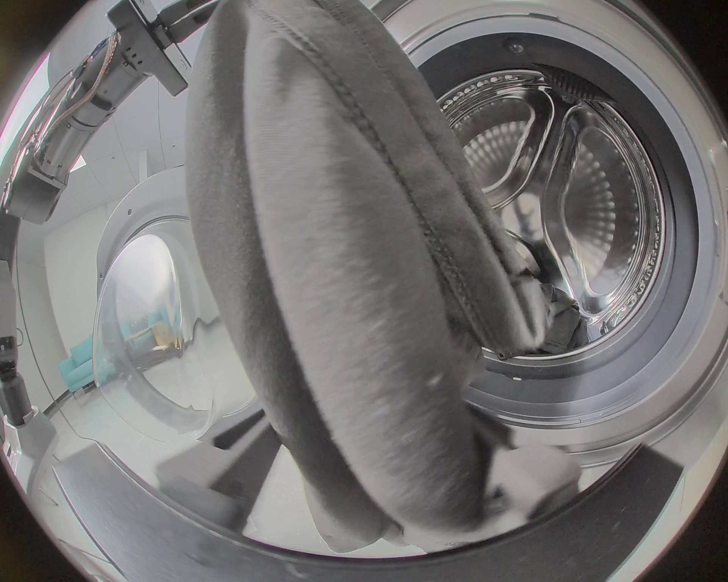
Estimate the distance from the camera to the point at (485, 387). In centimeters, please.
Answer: 17.3 centimetres
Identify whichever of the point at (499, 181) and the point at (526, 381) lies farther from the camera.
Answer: The point at (499, 181)
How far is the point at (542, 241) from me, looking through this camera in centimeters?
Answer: 26.5 centimetres
